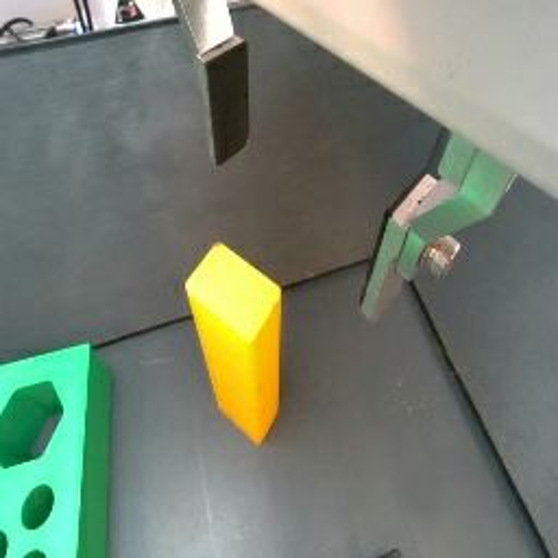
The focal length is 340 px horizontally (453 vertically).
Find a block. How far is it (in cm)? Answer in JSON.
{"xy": [236, 308], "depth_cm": 19.3}
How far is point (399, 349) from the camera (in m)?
0.349
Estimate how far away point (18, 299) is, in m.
0.321
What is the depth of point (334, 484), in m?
0.293
